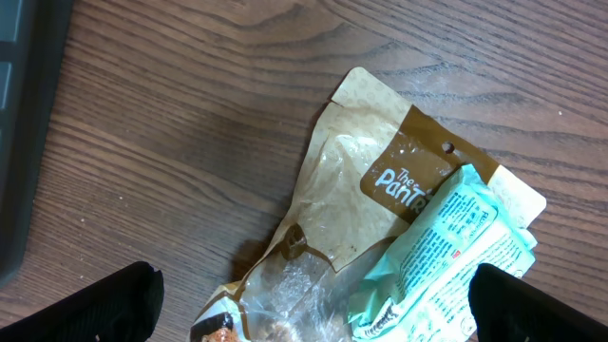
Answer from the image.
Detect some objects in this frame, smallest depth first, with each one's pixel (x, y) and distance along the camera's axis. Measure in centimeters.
- teal plastic packet: [418, 289], 17.2 cm
- brown snack bag: [372, 161], 18.3 cm

